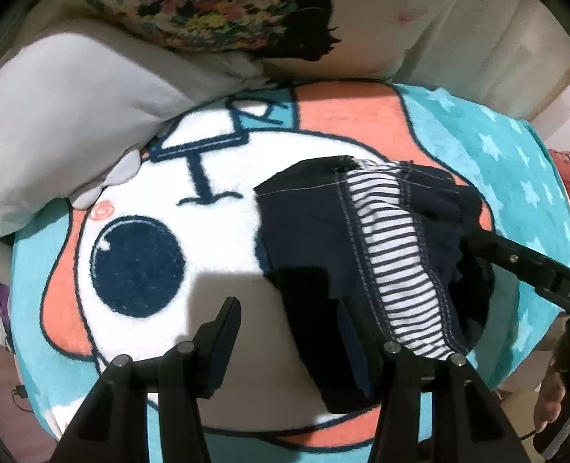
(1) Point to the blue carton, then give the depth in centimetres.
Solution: not visible
(2) Which is closer: pixel x=205, y=225, the blue-and-white striped side panel?
Solution: blue-and-white striped side panel
(3) how far away is pixel x=224, y=387 from the camera in this shot
[centimetres] Number only.
Solution: 13.5
(4) Tell me if the cartoon fleece blanket at x=159, y=199 is beyond 42 centimeters from the camera. (yes/no)
Solution: no
